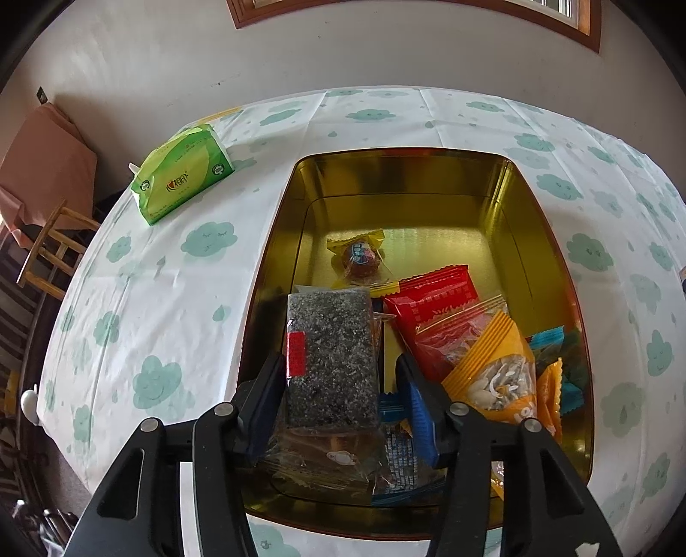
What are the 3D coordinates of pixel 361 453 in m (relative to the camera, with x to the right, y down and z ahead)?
(0.009, 0.074, 0.105)

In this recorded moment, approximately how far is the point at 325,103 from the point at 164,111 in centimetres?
132.2

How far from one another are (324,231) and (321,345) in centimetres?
13.4

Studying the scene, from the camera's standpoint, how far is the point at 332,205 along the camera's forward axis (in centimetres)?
22.3

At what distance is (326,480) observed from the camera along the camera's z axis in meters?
0.104

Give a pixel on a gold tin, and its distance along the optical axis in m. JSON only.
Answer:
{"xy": [553, 256], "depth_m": 0.121}

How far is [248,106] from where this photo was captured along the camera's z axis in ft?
1.397

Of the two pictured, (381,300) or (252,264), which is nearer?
(381,300)

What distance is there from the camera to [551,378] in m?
0.086

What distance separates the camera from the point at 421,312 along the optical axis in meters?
0.143

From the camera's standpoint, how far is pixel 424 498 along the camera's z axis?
109mm

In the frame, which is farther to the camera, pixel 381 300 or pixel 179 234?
pixel 179 234

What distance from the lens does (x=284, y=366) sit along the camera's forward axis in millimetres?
104

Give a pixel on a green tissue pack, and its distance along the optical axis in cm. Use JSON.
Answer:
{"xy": [182, 178], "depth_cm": 25.1}

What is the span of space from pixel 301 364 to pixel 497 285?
149 mm

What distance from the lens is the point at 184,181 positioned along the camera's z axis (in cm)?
25.4

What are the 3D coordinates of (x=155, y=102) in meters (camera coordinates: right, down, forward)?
(-1.022, -1.040, 0.894)

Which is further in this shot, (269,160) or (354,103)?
(354,103)

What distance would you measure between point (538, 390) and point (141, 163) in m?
2.101
